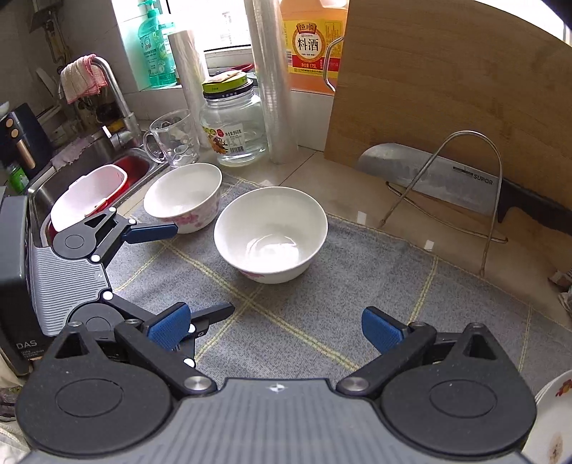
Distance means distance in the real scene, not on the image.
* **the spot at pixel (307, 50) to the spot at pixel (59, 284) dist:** 41cm.
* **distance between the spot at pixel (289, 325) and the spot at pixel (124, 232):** 17cm.
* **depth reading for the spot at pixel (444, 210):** 31cm.
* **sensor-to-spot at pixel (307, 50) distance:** 31cm.
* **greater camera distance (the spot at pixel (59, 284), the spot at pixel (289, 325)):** The spot at pixel (289, 325).
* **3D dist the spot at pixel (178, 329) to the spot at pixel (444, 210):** 35cm.
